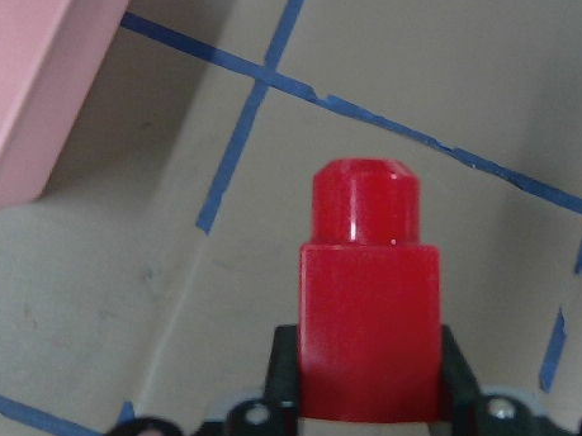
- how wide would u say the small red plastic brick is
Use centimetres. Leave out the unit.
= 3.1
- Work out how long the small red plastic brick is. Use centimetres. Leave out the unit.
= 5.9
